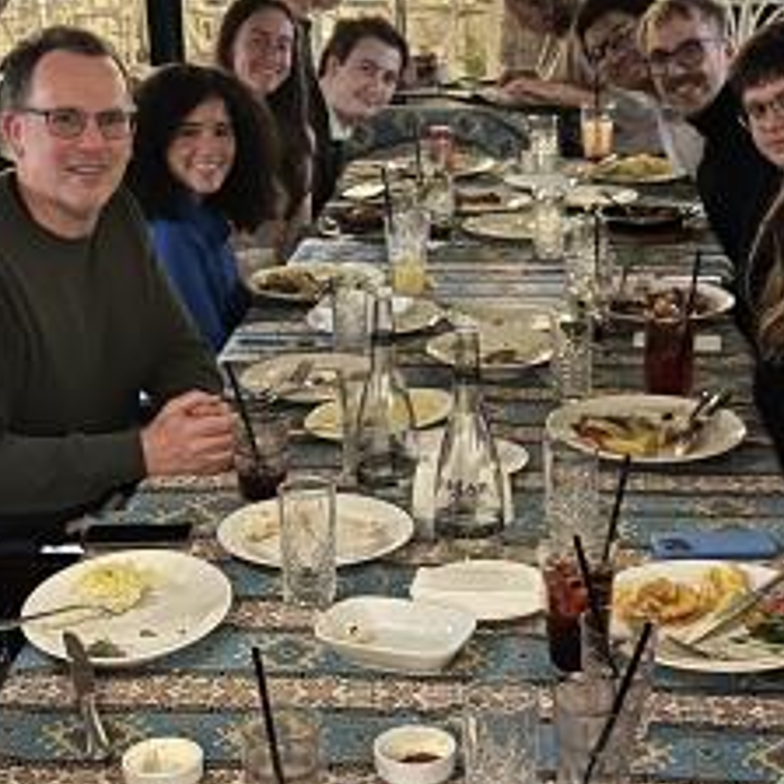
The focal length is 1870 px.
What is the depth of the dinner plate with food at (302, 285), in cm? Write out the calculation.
Edges: (249, 280), (368, 280)
Physical span ≈ 21.4 cm
Span in the image = 368 - 249 = 119 px
Distance from the camera = focal length × physical span / span in the image = 1870 × 21.4 / 119 = 336.3 cm
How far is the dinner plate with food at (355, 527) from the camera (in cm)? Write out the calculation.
Edges: (216, 533), (414, 531)
Physical span ≈ 22.5 cm
Span in the image = √((414 - 216)² + (533 - 531)²) = 198 px
Distance from the camera = focal length × physical span / span in the image = 1870 × 22.5 / 198 = 212.5 cm
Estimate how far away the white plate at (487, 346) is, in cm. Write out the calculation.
Edges: (425, 346), (554, 345)
Physical span ≈ 20.0 cm
Span in the image = √((554 - 425)² + (346 - 345)²) = 129 px
Distance from the camera = focal length × physical span / span in the image = 1870 × 20.0 / 129 = 289.9 cm
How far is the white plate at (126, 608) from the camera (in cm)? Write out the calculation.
Edges: (23, 607), (232, 607)
Physical span ≈ 21.5 cm
Span in the image = 232 - 23 = 209 px
Distance from the camera = focal length × physical span / span in the image = 1870 × 21.5 / 209 = 192.4 cm
